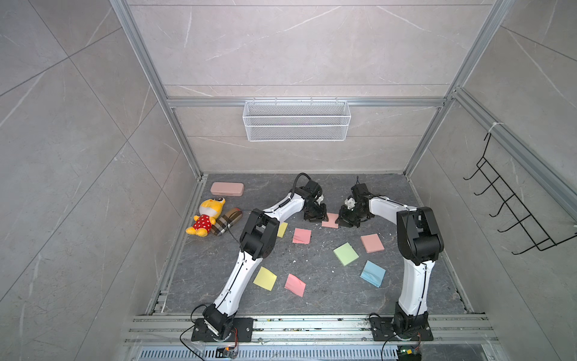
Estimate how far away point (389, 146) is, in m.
1.165
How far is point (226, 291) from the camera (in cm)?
65.4
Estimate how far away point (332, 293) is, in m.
0.834
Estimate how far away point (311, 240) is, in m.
0.968
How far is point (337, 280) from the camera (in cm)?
86.3
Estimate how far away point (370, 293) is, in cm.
83.5
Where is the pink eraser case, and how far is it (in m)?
(235, 189), 1.126 m
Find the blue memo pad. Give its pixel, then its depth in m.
(374, 274), 0.867 m
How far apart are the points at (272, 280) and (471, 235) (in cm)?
78.1
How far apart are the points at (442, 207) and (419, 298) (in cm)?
55.7
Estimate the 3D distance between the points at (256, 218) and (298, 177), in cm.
31.0
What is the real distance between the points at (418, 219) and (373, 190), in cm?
56.6
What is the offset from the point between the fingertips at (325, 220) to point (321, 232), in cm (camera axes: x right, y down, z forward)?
-2.2, 5.0, -1.9
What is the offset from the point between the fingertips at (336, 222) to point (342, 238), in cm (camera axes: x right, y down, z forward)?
2.0, 6.2, -4.2
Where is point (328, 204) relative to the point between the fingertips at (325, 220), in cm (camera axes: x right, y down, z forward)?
2.7, -7.3, 7.2
